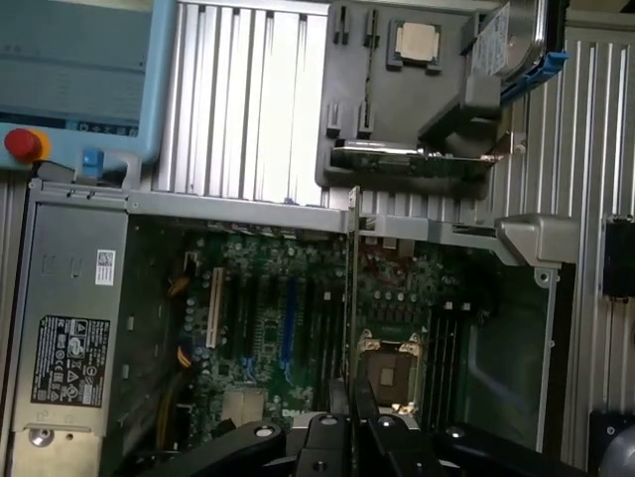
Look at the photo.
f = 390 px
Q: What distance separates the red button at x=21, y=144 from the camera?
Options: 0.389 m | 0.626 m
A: 0.389 m
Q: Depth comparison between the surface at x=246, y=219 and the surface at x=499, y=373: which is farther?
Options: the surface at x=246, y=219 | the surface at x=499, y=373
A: the surface at x=499, y=373
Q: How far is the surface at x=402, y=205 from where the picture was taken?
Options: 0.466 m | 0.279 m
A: 0.466 m
